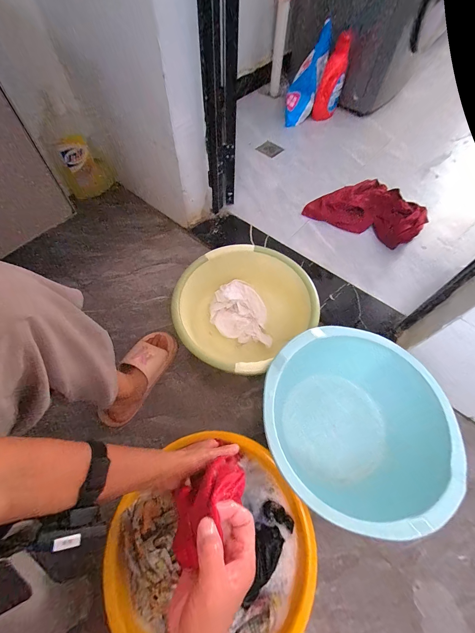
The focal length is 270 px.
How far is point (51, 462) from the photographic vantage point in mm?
290

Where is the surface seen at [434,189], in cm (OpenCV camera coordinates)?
(85.1, -54.8, 116.6)

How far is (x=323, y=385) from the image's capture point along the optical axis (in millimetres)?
746

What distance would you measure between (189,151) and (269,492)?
0.905 m

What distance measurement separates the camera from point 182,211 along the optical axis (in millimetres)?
974

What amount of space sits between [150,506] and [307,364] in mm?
494

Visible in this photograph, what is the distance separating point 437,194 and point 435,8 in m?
0.784

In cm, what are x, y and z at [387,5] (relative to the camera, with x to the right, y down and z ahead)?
(63.4, -131.5, 114.4)

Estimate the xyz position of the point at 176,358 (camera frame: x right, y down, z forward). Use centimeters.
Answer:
(-16.8, 11.4, 74.0)

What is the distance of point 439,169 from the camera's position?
1.250 metres

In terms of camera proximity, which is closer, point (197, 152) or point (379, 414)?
point (379, 414)

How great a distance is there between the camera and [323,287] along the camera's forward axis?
0.857 meters

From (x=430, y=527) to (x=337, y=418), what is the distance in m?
0.281

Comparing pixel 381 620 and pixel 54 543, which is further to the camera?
pixel 381 620

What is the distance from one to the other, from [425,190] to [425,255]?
1.240 ft

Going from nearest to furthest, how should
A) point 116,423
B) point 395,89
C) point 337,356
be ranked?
point 116,423 < point 337,356 < point 395,89

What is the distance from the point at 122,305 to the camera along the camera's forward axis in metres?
0.842

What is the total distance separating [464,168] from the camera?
1269 millimetres

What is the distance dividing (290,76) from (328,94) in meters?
0.298

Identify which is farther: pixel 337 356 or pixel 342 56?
pixel 342 56

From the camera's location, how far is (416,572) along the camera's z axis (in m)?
0.565

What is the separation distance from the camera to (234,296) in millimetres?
767

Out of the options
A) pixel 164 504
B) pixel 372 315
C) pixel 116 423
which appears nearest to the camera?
pixel 164 504
